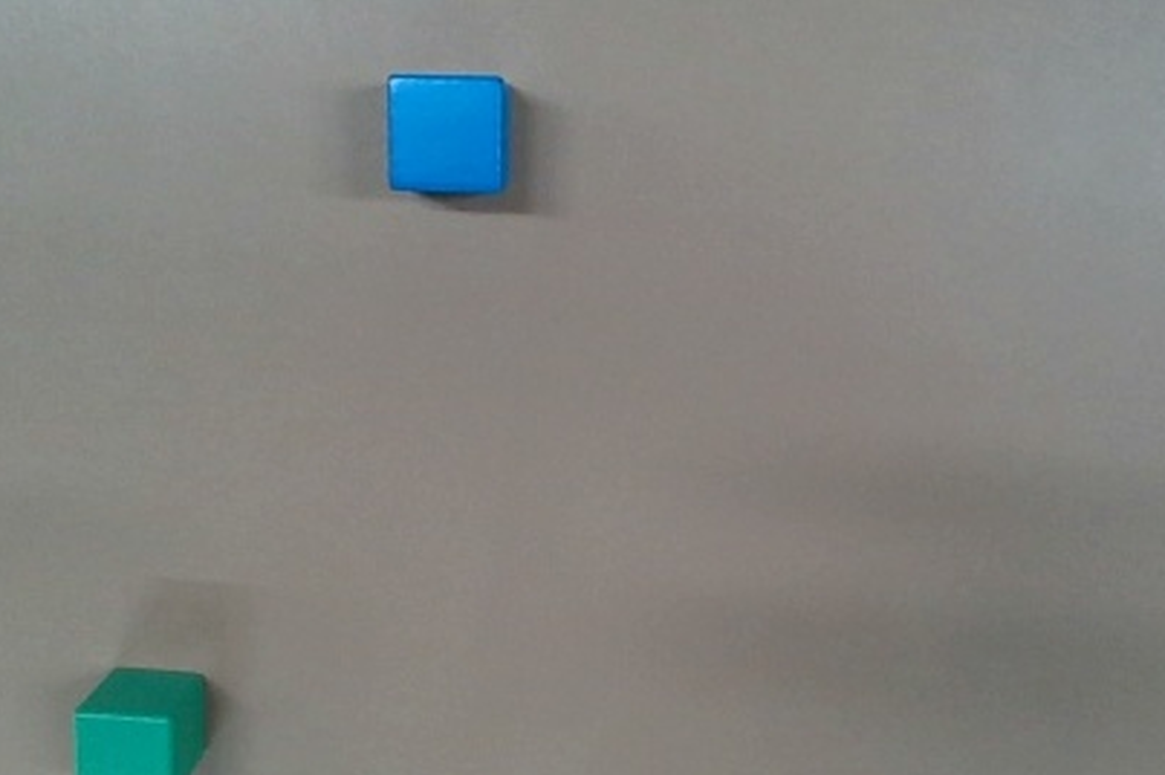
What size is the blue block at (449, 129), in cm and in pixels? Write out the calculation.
Physical span ≈ 5.2 cm
Edge pixels: (449, 76), (449, 195)
Span in pixels = 195 - 76 = 119 px
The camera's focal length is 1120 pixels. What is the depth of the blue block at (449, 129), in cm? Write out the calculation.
Distance from the camera = focal length · physical span / span in pixels = 1120 · 5.2 / 119 = 48.9 cm
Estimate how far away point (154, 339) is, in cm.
55.4
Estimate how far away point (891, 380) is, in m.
0.56
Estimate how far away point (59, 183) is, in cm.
53.6
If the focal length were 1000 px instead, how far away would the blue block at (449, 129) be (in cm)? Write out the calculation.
Distance from the camera = focal length · physical span / span in pixels = 1000 · 5.2 / 119 = 43.7 cm
